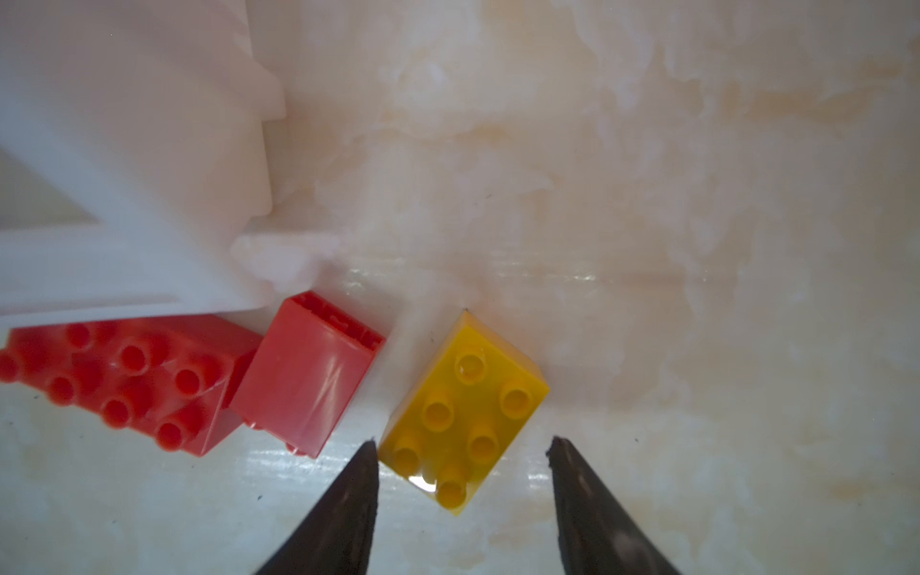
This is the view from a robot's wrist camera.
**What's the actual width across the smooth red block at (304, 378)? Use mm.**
31 mm

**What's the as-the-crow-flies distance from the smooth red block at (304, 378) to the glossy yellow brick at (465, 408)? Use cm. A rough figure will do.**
5 cm

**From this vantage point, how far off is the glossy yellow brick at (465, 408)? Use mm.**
96 mm

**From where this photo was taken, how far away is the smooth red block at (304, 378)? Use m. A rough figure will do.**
0.10 m

